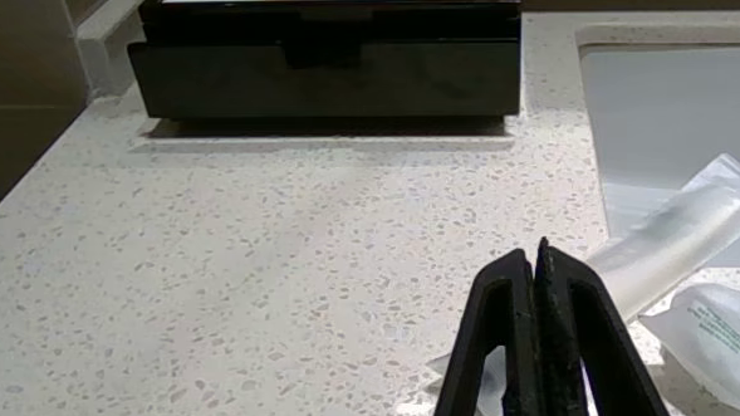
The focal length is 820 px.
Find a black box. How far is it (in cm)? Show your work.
Pixel: (407, 55)
Opposite edges: (139, 11), (519, 7)
Span in the image = sqrt((519 - 139)^2 + (11 - 7)^2) = 380 px
Real span ≈ 20.7 cm
Depth = focal length * real span / span in the image = 820 * 20.7 / 380 = 44.7 cm
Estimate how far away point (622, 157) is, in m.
0.640
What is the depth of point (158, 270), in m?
0.373
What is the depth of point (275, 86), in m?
0.447
